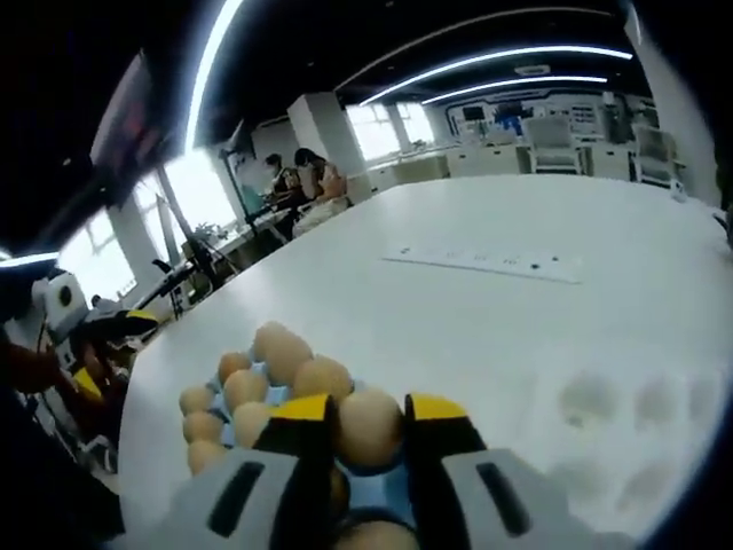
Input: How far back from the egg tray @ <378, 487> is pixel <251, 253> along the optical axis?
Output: 6.4 feet
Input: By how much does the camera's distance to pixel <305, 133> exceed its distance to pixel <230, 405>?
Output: 11.2 feet
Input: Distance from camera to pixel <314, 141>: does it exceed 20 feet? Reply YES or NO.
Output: NO
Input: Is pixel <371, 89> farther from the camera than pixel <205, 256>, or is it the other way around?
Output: pixel <371, 89>
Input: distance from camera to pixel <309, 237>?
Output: 2.2 feet
